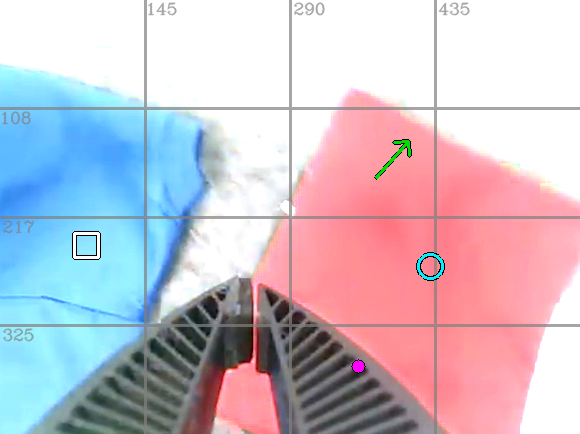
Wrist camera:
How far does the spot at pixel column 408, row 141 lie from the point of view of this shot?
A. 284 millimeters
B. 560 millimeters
A.
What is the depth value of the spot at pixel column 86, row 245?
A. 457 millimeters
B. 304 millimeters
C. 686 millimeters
B.
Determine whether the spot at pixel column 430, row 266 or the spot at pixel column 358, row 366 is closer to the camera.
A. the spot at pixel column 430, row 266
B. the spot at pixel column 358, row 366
B.
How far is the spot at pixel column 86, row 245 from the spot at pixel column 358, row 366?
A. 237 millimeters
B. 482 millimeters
A.
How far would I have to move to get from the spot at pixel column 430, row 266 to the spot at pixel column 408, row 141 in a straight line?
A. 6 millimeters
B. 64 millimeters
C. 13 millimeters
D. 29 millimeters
B.
